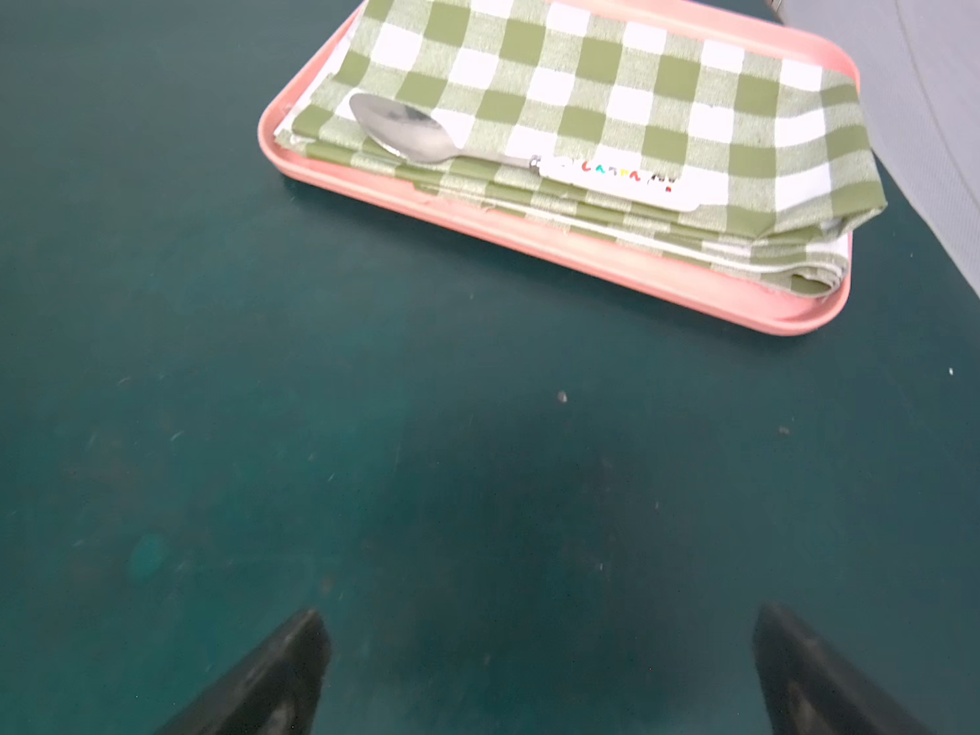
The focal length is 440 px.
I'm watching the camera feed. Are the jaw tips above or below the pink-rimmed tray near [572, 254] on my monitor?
Below

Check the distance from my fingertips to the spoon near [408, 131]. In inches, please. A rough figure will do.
Roughly 9 in

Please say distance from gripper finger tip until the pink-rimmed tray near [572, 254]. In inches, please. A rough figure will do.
Roughly 7 in

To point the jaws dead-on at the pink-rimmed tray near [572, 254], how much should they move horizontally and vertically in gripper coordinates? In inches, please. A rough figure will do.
Right 1 in; up 2 in

